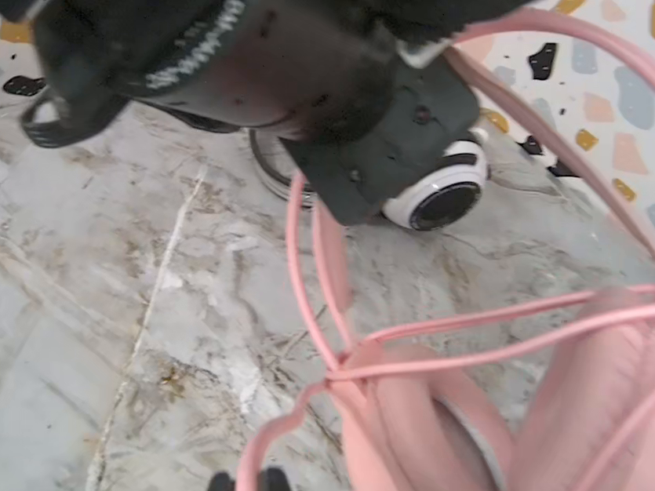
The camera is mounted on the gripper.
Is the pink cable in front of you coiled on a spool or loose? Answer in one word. Loose
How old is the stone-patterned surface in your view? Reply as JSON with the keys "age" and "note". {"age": null, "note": "The photo doesn't show how old the surface is, so I can't tell."}
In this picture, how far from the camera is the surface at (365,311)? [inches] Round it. Approximately 18 in
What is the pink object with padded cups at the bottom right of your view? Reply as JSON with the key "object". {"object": "headphones"}
